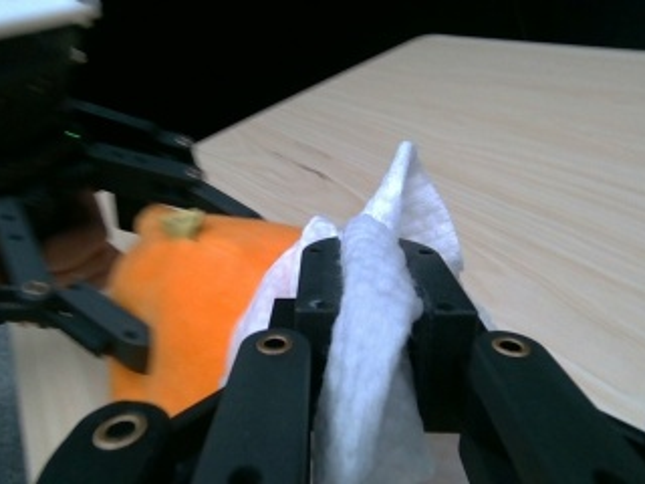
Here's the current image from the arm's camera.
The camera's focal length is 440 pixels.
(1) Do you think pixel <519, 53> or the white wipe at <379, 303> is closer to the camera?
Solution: The white wipe at <379, 303>
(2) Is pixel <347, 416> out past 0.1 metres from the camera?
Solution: No
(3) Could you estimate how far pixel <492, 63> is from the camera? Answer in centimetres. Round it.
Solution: 50 centimetres
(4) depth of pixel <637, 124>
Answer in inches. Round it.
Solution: 13 inches
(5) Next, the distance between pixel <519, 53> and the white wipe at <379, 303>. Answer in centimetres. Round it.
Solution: 53 centimetres
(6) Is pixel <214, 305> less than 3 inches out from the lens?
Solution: No
